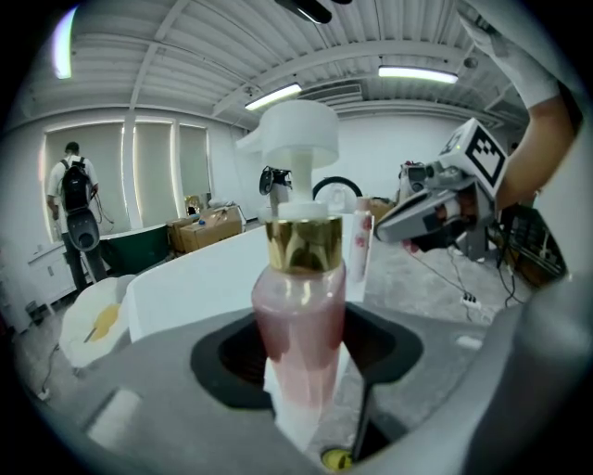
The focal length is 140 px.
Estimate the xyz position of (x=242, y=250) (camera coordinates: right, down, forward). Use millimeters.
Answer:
(-324, 93, 713)

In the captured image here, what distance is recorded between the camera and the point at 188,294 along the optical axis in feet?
1.398

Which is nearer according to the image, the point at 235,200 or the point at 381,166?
the point at 381,166

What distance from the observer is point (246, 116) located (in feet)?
8.731

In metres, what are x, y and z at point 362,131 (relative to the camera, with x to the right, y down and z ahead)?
(1.261, -2.149, 2.411)

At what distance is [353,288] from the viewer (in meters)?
0.330

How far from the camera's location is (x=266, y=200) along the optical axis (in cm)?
422.5

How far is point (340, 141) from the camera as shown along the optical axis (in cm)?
268.0

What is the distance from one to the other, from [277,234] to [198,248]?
1.905 m

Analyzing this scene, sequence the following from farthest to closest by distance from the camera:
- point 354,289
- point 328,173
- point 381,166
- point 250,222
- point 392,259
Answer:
point 250,222, point 328,173, point 381,166, point 392,259, point 354,289

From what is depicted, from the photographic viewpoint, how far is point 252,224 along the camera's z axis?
351.9cm

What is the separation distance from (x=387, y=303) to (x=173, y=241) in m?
2.896

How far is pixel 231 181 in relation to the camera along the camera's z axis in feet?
10.448

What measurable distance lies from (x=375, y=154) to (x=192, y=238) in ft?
11.480

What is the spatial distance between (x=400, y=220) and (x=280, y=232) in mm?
131

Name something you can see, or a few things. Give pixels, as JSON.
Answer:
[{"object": "pump bottle", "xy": [302, 306]}]

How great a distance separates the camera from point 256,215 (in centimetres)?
406.6

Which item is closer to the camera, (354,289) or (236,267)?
(354,289)
